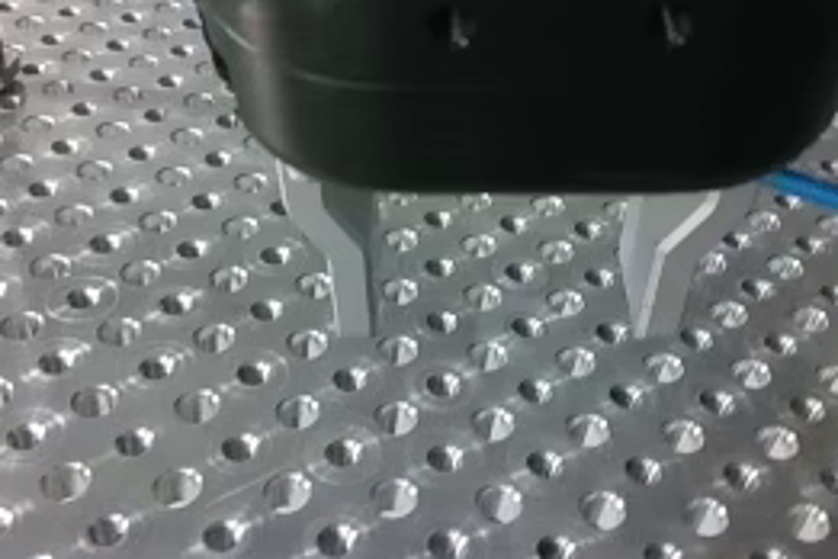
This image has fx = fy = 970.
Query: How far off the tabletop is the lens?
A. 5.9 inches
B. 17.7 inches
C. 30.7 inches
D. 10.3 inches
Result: A
